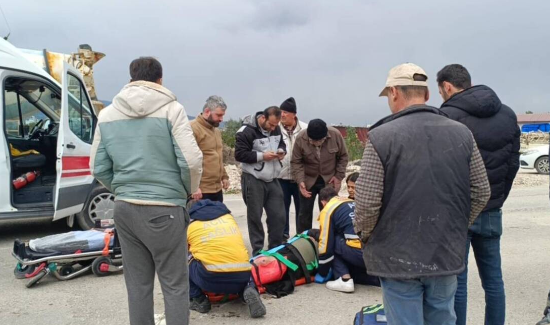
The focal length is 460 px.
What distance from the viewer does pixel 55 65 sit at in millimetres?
7670

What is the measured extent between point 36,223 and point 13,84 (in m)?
2.63

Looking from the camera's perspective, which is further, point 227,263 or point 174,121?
point 227,263

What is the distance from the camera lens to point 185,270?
10.6ft

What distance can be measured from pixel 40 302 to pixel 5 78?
3.46 metres

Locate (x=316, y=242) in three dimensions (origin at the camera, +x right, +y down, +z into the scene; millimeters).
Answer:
(451, 866, 5001)

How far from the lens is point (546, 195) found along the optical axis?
1145cm

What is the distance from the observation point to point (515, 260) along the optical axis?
5802mm

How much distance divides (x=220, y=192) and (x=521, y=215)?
6300 mm

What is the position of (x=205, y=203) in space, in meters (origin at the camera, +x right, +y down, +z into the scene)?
(-0.65, 0.38, 4.32)

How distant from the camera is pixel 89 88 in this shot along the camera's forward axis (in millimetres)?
9162

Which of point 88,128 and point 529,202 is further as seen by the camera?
point 529,202

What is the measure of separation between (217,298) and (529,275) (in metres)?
3.51

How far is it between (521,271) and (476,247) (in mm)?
2552

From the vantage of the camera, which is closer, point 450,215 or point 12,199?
point 450,215

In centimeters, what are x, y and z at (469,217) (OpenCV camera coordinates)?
(105, 30, 249)

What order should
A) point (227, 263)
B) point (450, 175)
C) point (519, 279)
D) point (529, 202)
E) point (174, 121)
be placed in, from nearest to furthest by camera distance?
point (450, 175) < point (174, 121) < point (227, 263) < point (519, 279) < point (529, 202)

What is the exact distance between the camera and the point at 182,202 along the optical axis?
3.18 meters

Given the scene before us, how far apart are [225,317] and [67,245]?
2.09 meters

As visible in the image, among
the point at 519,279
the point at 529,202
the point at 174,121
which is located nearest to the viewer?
the point at 174,121

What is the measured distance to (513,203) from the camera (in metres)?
10.2

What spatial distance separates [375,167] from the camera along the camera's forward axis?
7.41ft

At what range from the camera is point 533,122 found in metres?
73.2
